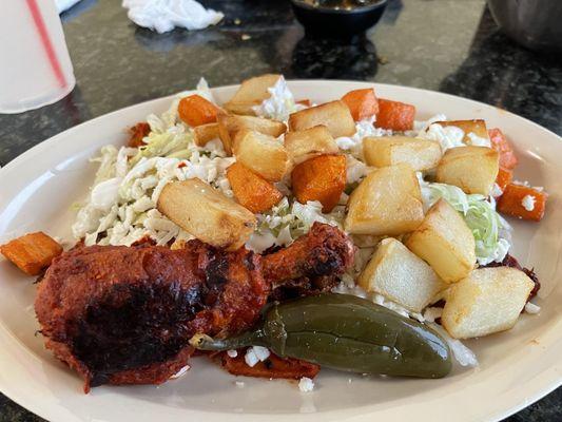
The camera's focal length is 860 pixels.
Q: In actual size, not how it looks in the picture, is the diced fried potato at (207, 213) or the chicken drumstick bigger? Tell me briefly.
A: Going with the chicken drumstick.
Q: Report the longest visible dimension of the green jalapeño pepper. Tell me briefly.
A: 9 centimetres, roughly.
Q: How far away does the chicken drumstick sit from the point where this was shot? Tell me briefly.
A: That's 31 centimetres.
